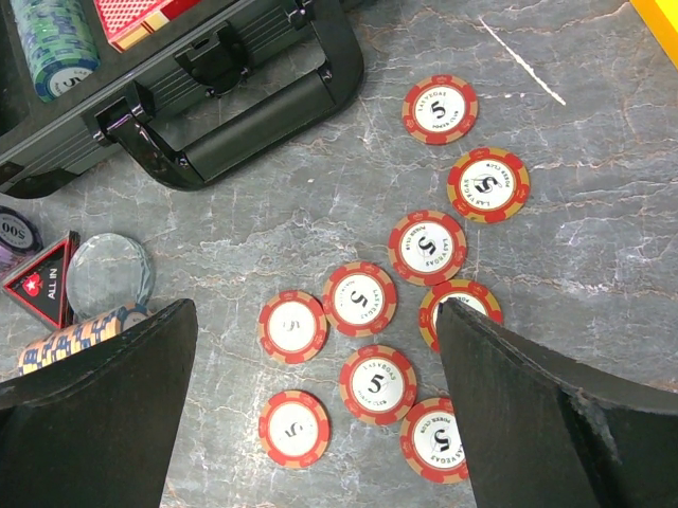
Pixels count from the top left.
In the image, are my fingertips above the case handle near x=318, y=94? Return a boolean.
false
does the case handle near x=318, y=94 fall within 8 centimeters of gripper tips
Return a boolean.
false
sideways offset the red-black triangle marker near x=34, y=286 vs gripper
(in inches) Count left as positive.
7.4
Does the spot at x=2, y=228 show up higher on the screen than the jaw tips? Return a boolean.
true
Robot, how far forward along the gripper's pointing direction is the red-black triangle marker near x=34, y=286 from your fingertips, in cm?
9.2
